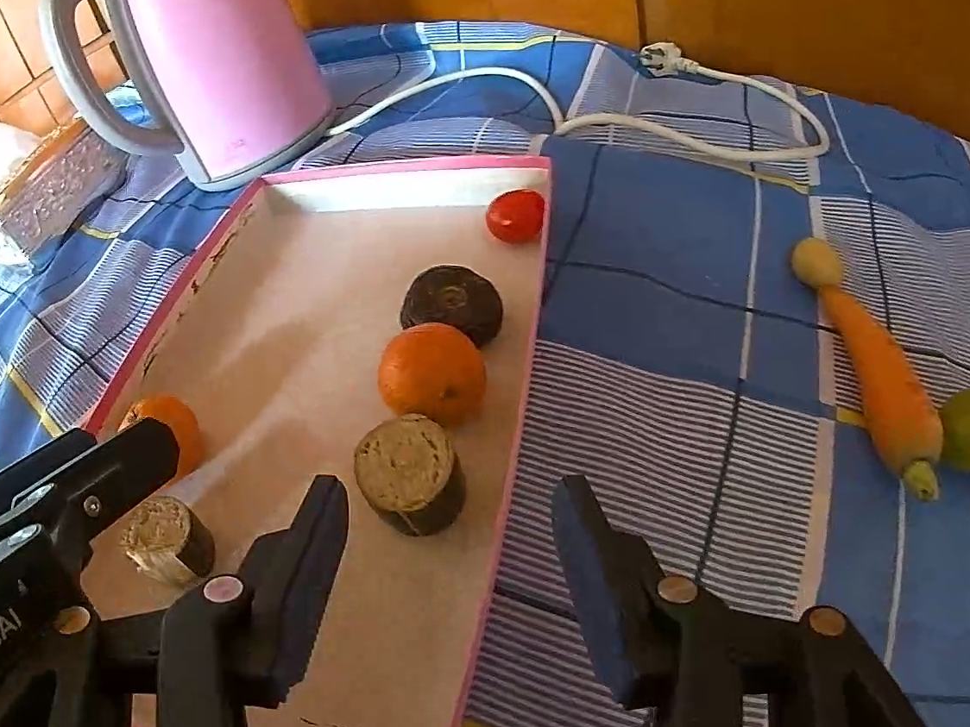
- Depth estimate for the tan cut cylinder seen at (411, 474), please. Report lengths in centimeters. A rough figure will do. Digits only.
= 16
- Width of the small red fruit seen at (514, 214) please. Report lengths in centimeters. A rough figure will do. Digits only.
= 3
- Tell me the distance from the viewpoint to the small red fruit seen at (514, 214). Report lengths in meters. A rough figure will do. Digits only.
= 0.25
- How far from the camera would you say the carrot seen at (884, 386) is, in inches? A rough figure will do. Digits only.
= 6
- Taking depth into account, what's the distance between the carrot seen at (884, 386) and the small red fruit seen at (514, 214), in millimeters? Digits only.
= 184
